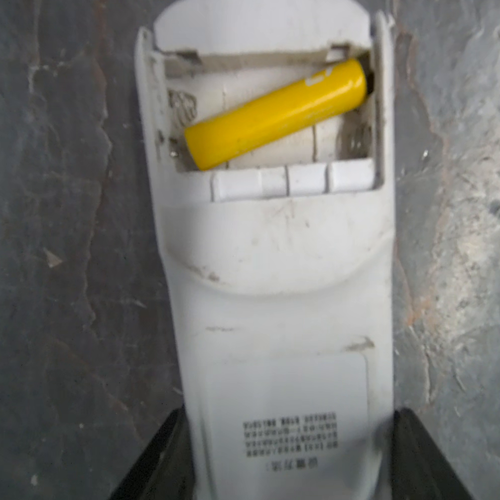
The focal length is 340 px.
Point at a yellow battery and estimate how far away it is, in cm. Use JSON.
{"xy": [327, 94], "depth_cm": 7.5}
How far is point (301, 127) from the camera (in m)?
0.078
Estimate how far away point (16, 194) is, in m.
0.100
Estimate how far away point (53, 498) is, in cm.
11.9
